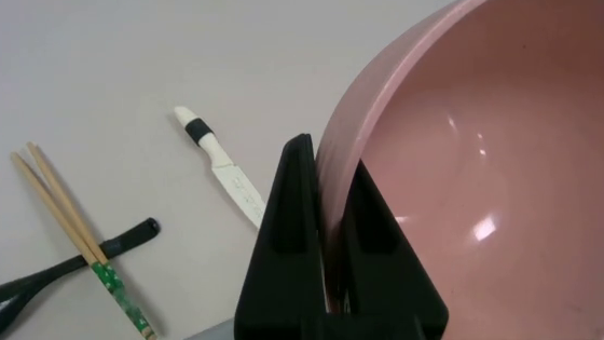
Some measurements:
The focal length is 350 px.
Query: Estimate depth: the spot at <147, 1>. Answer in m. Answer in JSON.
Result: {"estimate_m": 0.550}
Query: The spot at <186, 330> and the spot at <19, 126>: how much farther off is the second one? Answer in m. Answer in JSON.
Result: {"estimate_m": 0.083}
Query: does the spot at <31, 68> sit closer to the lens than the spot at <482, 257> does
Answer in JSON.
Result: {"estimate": false}
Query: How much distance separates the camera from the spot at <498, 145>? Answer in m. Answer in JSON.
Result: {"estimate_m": 0.174}
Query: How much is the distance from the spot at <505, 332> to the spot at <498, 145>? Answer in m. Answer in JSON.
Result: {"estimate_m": 0.086}
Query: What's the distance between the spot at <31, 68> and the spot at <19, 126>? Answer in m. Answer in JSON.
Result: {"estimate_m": 0.096}
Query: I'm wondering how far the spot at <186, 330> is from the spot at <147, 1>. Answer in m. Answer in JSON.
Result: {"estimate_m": 0.498}
